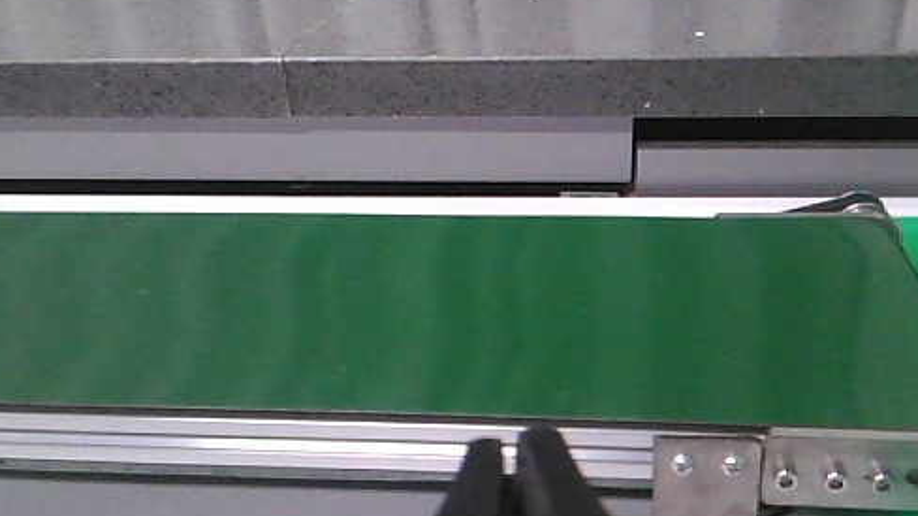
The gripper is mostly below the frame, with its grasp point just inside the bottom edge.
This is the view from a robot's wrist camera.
What's the straight-line gap from fingertip to the green conveyor belt near <401, 311>, in mm?
246
